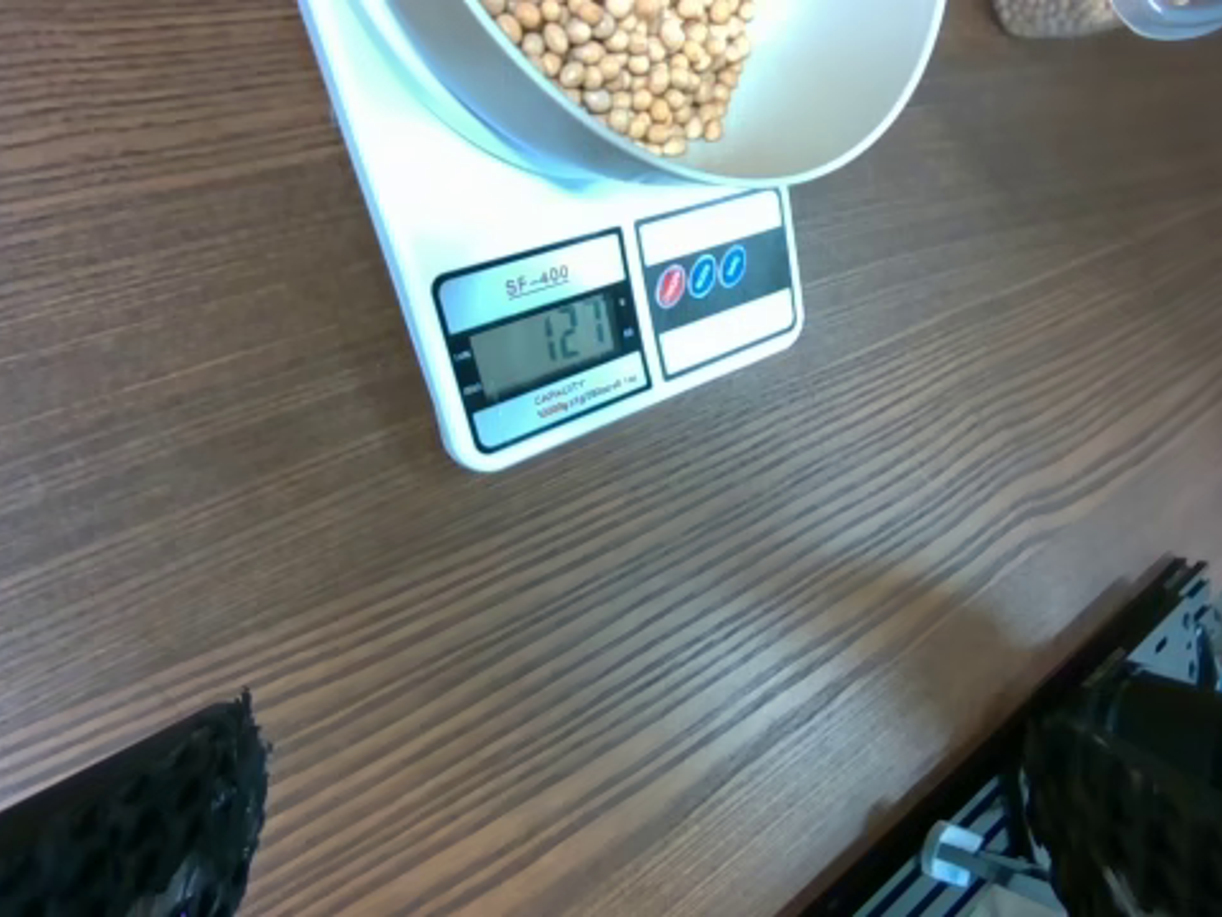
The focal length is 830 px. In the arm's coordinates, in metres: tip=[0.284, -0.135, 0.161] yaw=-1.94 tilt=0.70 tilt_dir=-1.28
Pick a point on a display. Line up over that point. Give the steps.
Display: at (530, 347)
Going straight down, the gripper lands at: (331, 546)
Error right in the image: about 0.055 m
Error up in the image: about 0.060 m
Image right, in the arm's axes = (cos(yaw), sin(yaw)) = (cos(-1.94), sin(-1.94)) = (-0.361, -0.933)
Image up, in the arm's axes = (-sin(yaw), cos(yaw)) = (0.933, -0.361)
Move = error right * image right + error up * image up = 0.055 * (-0.361, -0.933) + 0.060 * (0.933, -0.361) = (0.036, -0.073) m
Target = tip + move = (0.284, -0.135) + (0.036, -0.073) = (0.320, -0.208) m
Length of the move = sqrt(0.036^2 + (-0.073)^2) = 0.081 m
Already lined up (within 0.02 m)? 0.081 >= 0.02, so no
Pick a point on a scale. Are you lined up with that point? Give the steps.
Scale: at (599, 291)
Going straight down, the gripper lands at: (331, 546)
Error right in the image: about 0.079 m
Error up in the image: about 0.079 m
Image right, in the arm's axes = (cos(yaw), sin(yaw)) = (cos(-1.94), sin(-1.94)) = (-0.361, -0.933)
Image up, in the arm's axes = (-sin(yaw), cos(yaw)) = (0.933, -0.361)
Move = error right * image right + error up * image up = 0.079 * (-0.361, -0.933) + 0.079 * (0.933, -0.361) = (0.045, -0.102) m
Target = tip + move = (0.284, -0.135) + (0.045, -0.102) = (0.329, -0.237) m
Length of the move = sqrt(0.045^2 + (-0.102)^2) = 0.111 m
Lined up (within 0.02 m)? 0.111 >= 0.02, so no
